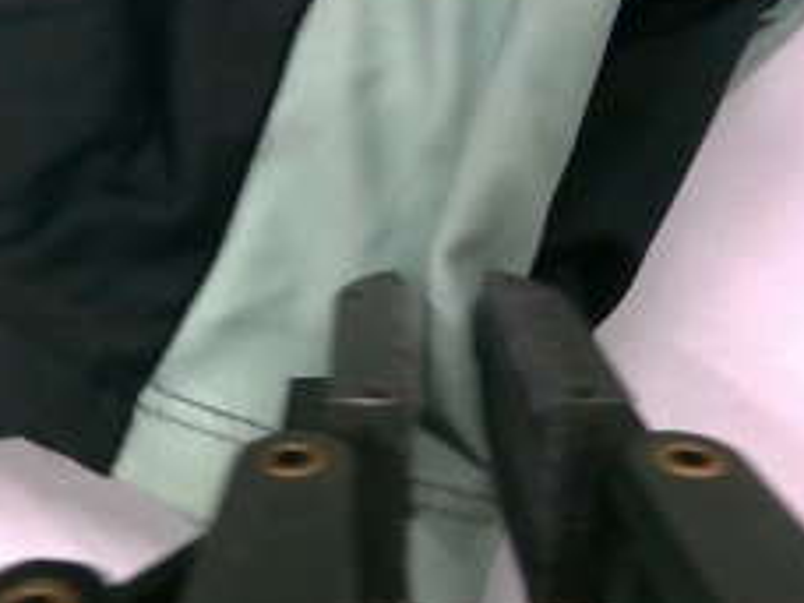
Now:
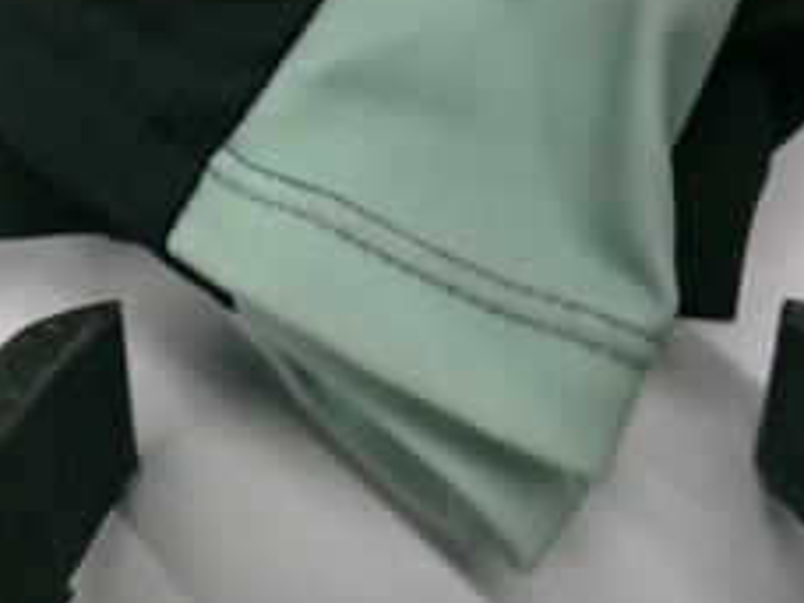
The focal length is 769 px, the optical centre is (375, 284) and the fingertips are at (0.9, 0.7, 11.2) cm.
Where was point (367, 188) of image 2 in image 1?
[269, 410]
